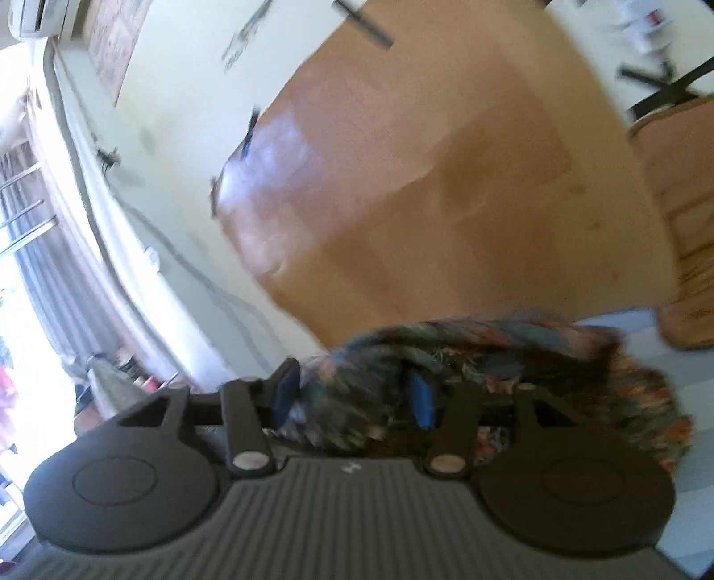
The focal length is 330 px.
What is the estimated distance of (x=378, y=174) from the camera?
43.0 cm

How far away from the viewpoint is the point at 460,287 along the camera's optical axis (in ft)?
1.535

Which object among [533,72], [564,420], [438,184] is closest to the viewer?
[564,420]

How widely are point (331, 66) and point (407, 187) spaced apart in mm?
199

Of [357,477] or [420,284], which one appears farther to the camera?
[420,284]

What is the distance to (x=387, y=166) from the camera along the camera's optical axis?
0.419m

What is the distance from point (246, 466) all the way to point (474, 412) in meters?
0.054

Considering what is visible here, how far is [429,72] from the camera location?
0.333 m

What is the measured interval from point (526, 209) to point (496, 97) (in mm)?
145

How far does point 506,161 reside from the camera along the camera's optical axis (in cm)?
35.1

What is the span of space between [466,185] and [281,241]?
0.321 m

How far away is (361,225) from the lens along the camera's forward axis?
47.9cm

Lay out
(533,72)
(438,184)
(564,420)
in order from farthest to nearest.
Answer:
1. (438,184)
2. (533,72)
3. (564,420)

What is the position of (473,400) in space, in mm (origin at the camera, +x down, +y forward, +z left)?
(29, 81, -33)

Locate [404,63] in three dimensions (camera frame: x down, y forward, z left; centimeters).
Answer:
(-28.0, 33.7, -6.6)

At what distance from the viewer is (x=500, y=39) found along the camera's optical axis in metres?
0.271

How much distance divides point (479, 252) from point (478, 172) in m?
0.110

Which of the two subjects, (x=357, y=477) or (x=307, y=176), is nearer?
(x=357, y=477)

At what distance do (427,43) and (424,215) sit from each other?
0.762 feet

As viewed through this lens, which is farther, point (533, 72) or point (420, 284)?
point (420, 284)

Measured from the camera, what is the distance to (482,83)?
314 mm

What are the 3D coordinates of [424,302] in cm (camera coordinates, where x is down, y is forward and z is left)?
(1.9, 50.5, -11.4)

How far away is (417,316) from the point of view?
0.524 metres
